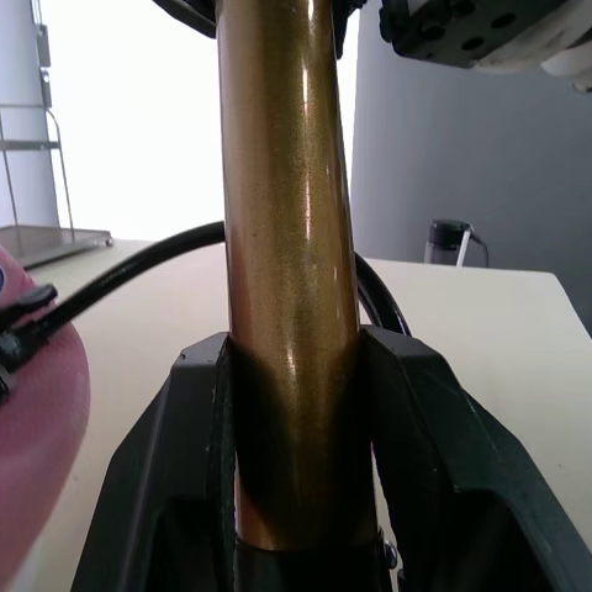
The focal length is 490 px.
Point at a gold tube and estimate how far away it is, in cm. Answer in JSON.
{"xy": [305, 481], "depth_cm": 8.3}
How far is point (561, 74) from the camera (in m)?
0.171
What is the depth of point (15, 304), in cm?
14.9
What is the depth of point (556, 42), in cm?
14.3
